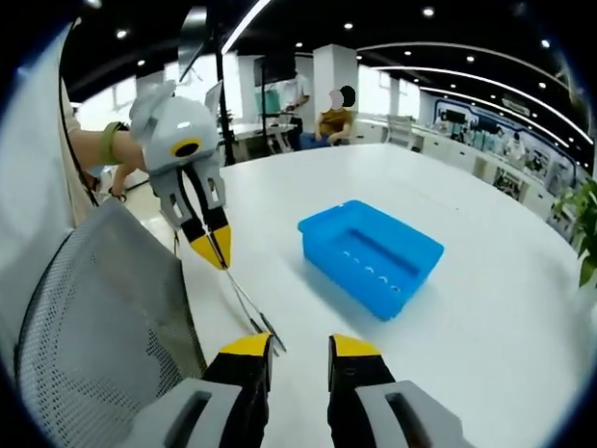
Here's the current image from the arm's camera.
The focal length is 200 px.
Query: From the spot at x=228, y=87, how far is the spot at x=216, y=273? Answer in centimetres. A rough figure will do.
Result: Straight line: 437 centimetres.
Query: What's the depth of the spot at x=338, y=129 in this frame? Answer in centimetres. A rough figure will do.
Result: Approximately 206 centimetres.
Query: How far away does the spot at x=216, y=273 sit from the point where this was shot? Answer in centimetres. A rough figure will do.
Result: Around 26 centimetres.
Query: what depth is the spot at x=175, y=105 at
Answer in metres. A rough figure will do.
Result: Looks like 0.13 metres.
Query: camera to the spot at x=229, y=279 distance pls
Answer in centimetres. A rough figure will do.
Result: I'd say 25 centimetres.
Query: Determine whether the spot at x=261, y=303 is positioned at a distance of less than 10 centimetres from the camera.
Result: no
